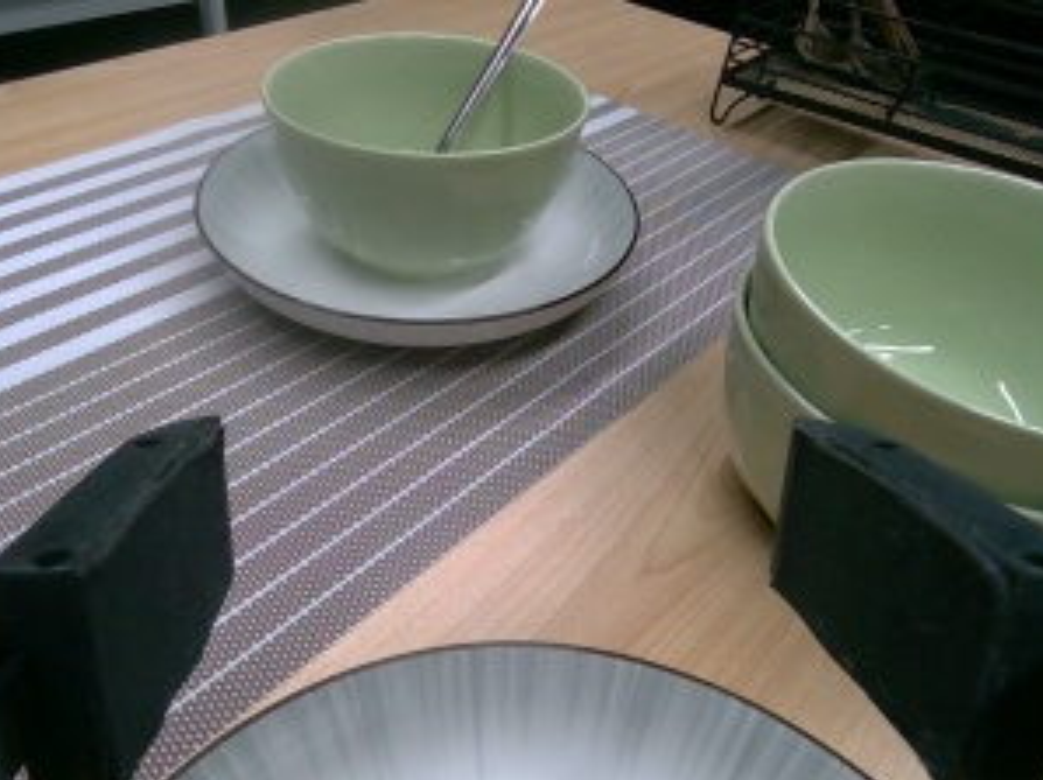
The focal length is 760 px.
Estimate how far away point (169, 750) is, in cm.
18.9
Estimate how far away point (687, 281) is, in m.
0.40
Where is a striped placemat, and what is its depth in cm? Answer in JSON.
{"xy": [5, 323], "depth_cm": 29.9}
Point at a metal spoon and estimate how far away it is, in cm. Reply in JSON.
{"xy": [484, 82], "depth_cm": 38.5}
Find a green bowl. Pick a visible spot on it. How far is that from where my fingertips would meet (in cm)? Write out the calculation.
Where the fingertips would meet: at (496, 470), depth ≈ 11.4 cm
Green bowl: at (428, 215), depth ≈ 33.1 cm
Forward = object depth − fingertip depth = 33.1 − 11.4 = 21.7 cm
Right of the fingertips ≈ -1.1 cm
Down from the fingertips ≈ -9.7 cm
Distance = √(forward² + right² + down²) = √(21.7² + (-1.1)² + (-9.7)²) = 23.8 cm
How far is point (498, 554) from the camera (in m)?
0.27
